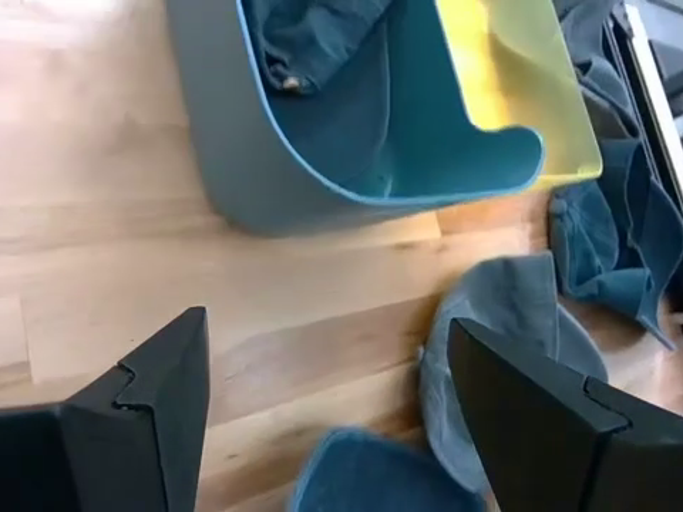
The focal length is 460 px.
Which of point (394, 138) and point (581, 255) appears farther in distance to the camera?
point (581, 255)

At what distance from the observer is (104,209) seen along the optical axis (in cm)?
24.5

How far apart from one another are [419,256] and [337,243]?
0.08 meters

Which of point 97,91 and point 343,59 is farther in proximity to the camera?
point 343,59

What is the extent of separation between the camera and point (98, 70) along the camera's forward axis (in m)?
0.26

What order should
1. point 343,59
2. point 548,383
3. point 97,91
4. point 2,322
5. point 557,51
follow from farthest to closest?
point 557,51, point 343,59, point 97,91, point 2,322, point 548,383

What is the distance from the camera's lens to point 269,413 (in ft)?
0.90

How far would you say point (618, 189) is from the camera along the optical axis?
0.50m

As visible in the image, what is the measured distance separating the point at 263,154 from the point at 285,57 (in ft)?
0.46

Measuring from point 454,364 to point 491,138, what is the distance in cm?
23.6

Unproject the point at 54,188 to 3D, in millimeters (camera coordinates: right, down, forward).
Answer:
(-150, -35, 233)

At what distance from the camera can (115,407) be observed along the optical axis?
0.06 metres

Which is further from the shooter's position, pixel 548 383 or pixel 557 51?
pixel 557 51

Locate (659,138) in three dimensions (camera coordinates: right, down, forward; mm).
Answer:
(443, -164, 660)

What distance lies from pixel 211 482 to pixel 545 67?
0.47 meters

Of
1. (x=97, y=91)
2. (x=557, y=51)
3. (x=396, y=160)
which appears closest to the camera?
(x=97, y=91)

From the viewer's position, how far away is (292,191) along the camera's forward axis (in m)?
0.20

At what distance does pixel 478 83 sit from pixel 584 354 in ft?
0.92

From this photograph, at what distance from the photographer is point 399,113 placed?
0.35 metres

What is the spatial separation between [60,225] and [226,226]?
0.09 meters

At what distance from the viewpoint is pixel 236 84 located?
195mm

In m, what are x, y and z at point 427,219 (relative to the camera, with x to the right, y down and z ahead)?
(0.071, -0.030, 0.386)

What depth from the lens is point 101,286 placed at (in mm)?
236
